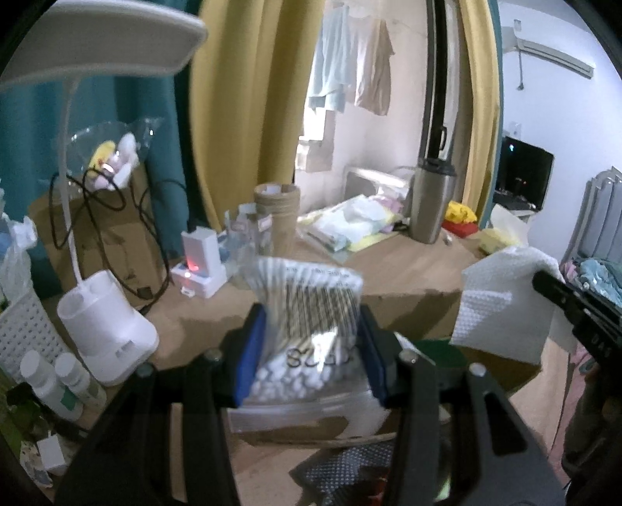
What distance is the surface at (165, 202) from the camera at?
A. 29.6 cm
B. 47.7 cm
A

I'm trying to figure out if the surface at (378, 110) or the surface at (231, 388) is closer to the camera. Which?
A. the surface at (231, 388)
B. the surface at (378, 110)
A

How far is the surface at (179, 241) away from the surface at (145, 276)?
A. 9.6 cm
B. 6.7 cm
A

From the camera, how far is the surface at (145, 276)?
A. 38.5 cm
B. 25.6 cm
B

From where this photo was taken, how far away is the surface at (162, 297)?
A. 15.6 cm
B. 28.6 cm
B

